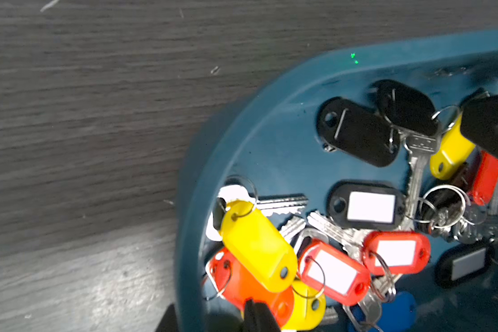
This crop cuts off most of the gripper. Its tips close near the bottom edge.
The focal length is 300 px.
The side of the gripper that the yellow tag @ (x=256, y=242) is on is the right.
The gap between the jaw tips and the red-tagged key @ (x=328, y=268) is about 6.7cm.
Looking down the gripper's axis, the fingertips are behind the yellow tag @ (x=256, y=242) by 2.7cm.
